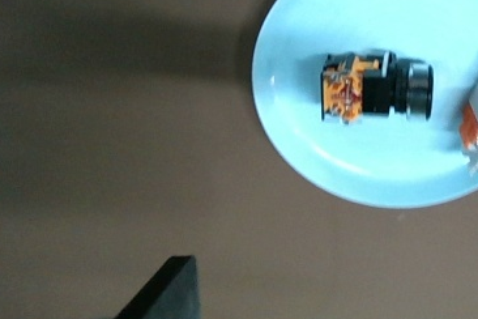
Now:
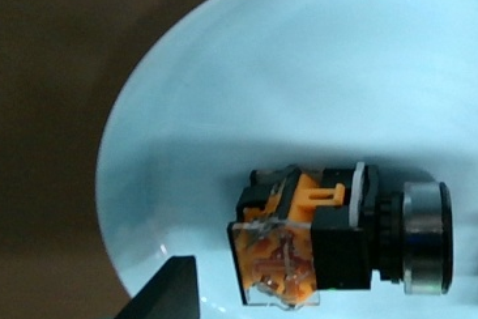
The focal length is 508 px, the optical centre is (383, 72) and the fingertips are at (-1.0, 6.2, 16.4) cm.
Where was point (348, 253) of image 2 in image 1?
[381, 90]
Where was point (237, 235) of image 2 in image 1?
[324, 79]
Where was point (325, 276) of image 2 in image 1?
[368, 102]
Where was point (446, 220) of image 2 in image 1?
[430, 82]
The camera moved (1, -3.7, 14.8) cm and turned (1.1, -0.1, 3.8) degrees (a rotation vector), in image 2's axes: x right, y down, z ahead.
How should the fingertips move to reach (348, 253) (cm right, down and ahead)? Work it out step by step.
In image 1: (381, 90)
Lens distortion: small
Without the rotation = (381, 90) rotated by (-1.1, 0.1, -3.8) degrees = (383, 100)
Disparity in y = 100 - 253 = -153 px
Pixels from centre = 100 - 72 = 28 px
Depth = (focal length * move down - pixels from centre * move ahead) / disparity = (508 * (-3.7) - 28 * 14.8) / (-153) = (-1879.6 - 414.4) / (-153) = -2294 / (-153) = 15.0 cm
Right of the camera = (x - centre x) * depth / focal length = (348 - 383) * 15.0 / 508 = -1.0 cm
Down from the camera = (y - centre y) * depth / focal length = (253 - 72) * 15.0 / 508 = 5.3 cm
From the fingertips = (right, down, depth) - fingertips = (-1.0, 5.3, 15.0) - (-1.0, 6.2, 16.4) = (0.0, -0.9, -1.4) cm
Between the fingers? yes
